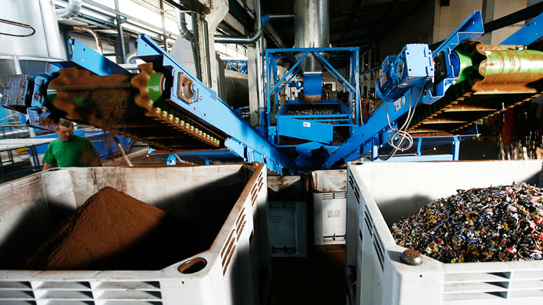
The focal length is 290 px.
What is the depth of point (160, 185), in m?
1.890
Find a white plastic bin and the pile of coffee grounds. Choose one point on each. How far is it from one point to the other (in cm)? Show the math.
White plastic bin: pixel (329, 207), depth ≈ 256.6 cm
Pile of coffee grounds: pixel (119, 238), depth ≈ 137.2 cm
Offset in the image plane ≈ 108.3 cm
Depth offset = 256.6 - 137.2 = 119.4 cm
Total distance = sqrt(offset in the image plane^2 + depth offset^2) = sqrt(108.3^2 + 119.4^2) = 161.2 cm
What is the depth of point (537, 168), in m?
1.920
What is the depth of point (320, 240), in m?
2.640
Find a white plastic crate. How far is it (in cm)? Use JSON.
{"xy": [287, 216], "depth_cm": 247.5}
